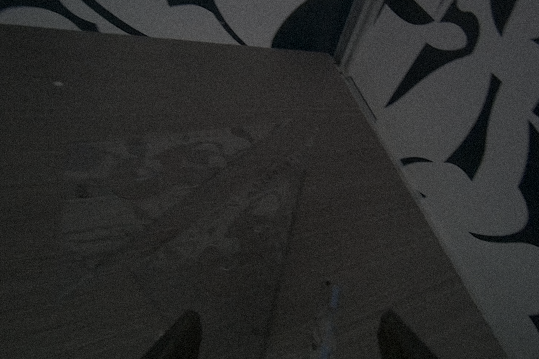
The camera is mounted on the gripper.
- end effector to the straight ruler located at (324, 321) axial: 7.6 cm
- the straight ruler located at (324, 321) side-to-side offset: right by 2.2 cm
